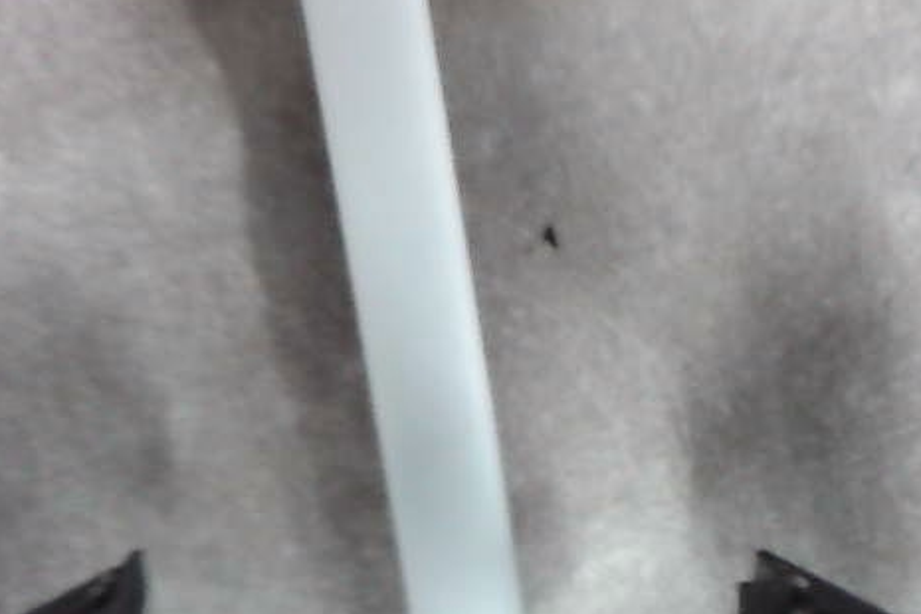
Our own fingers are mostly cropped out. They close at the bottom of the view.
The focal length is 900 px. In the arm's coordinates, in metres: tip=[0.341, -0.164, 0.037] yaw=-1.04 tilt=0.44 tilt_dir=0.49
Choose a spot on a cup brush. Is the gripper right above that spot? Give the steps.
Cup brush: at (422, 482)
Going straight down, the gripper lands at: (447, 572)
Offset right in the image: about -0.004 m
Offset up in the image: about 0.015 m
Image right, in the arm's axes = (cos(yaw), sin(yaw)) = (cos(-1.04), sin(-1.04)) = (0.506, -0.862)
Image up, in the arm's axes = (-sin(yaw), cos(yaw)) = (0.862, 0.506)
Move = offset right * image right + offset up * image up = -0.004 * (0.506, -0.862) + 0.015 * (0.862, 0.506) = (0.011, 0.011) m
Goal = tip + move = (0.341, -0.164) + (0.011, 0.011) = (0.352, -0.153) m
Length of the move = sqrt(0.011^2 + 0.011^2) = 0.016 m
Lined up (within 0.02 m)? 0.016 < 0.02, so yes
